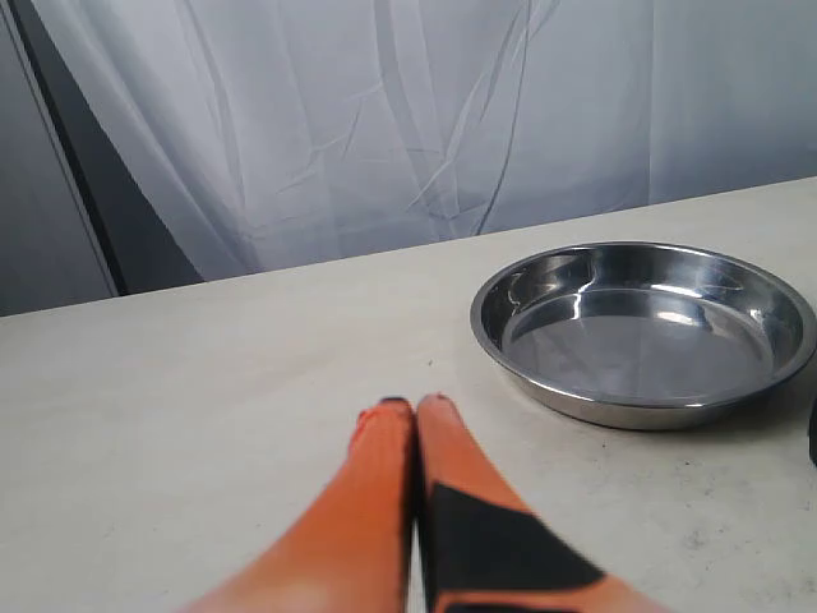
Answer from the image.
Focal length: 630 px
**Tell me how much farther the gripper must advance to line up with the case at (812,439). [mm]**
Estimated 218 millimetres.

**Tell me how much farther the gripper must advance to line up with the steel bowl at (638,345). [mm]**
Estimated 349 millimetres.

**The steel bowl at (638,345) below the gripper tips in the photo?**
No.

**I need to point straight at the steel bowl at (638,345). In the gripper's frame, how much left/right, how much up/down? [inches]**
Shift 7.2 inches right and 6.1 inches down.

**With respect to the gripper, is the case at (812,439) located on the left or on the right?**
right

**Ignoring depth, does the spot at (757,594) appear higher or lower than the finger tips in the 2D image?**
In the 2D image, the spot at (757,594) appears lower than the finger tips.

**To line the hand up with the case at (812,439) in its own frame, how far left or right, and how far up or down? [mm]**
Move the gripper 239 millimetres right and 150 millimetres down.

